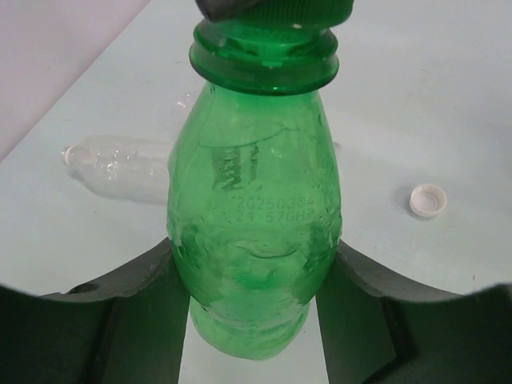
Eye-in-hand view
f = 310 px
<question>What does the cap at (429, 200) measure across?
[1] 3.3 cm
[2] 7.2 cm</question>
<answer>1</answer>
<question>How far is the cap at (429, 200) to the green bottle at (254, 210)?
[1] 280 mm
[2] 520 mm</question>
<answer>1</answer>
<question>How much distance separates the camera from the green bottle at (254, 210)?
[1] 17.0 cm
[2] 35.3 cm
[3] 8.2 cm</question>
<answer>3</answer>
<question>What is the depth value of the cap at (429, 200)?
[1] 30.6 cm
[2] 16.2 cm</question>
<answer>1</answer>
